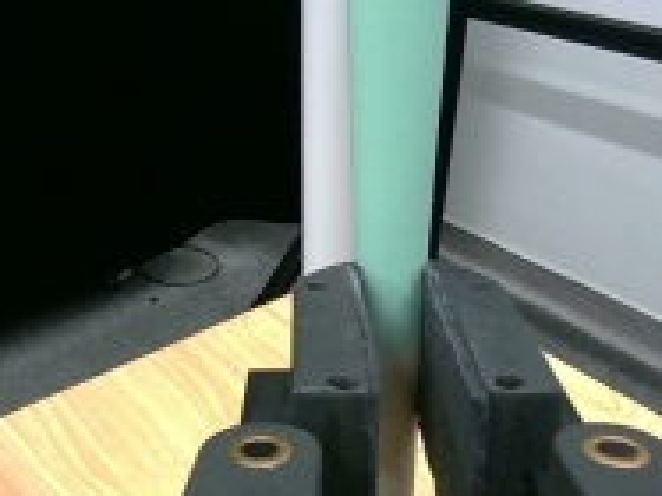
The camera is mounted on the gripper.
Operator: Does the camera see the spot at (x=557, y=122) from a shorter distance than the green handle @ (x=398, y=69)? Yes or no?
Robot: no
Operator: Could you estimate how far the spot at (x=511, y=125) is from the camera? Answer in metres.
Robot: 1.749 metres
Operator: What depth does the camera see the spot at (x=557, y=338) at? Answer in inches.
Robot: 65.2 inches
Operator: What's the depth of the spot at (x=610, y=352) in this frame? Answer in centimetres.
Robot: 161.3 centimetres
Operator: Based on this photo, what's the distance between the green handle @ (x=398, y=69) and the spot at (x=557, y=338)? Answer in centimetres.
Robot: 165.5 centimetres
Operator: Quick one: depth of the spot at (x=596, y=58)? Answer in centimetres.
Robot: 153.0 centimetres
